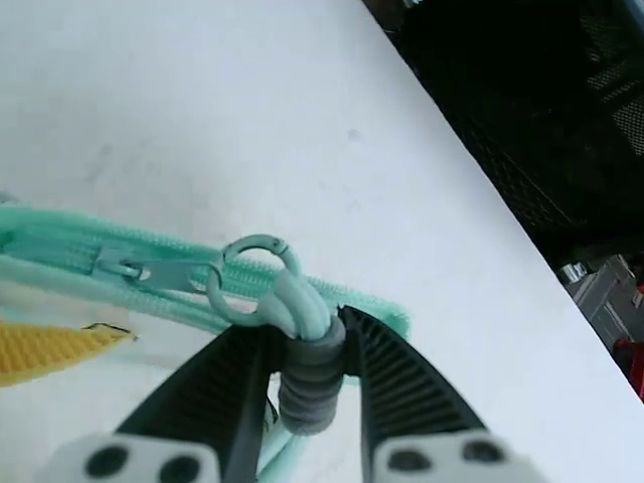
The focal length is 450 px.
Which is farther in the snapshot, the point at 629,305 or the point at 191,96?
the point at 629,305

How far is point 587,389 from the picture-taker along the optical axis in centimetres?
41.9

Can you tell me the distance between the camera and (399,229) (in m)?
0.371

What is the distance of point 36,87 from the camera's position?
0.938 ft

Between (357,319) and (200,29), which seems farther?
(200,29)

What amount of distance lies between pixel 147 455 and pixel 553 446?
0.409 meters

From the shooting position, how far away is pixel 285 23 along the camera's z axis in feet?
1.173

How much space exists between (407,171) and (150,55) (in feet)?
0.700

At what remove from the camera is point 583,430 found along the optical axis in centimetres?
40.7

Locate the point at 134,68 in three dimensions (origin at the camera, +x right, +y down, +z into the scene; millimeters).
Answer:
(-135, -118, 311)

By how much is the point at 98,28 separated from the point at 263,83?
114 millimetres

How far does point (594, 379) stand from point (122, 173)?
1.434 ft

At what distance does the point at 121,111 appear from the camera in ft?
0.989

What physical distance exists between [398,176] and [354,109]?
0.218 ft

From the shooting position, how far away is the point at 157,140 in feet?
1.005

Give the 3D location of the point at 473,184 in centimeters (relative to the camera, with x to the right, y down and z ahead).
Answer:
(12.8, -5.2, 41.1)

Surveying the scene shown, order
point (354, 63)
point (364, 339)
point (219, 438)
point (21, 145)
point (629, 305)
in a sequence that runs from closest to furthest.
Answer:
point (219, 438), point (364, 339), point (21, 145), point (354, 63), point (629, 305)

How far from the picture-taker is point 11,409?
0.804 feet

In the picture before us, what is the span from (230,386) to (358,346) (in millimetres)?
37

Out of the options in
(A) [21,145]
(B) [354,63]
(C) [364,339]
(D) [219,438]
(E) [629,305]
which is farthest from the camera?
(E) [629,305]

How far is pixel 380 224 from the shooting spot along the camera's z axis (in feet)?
1.194

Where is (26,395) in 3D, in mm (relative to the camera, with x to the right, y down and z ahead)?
(-168, 85, 249)

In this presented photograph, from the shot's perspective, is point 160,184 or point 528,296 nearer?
point 160,184
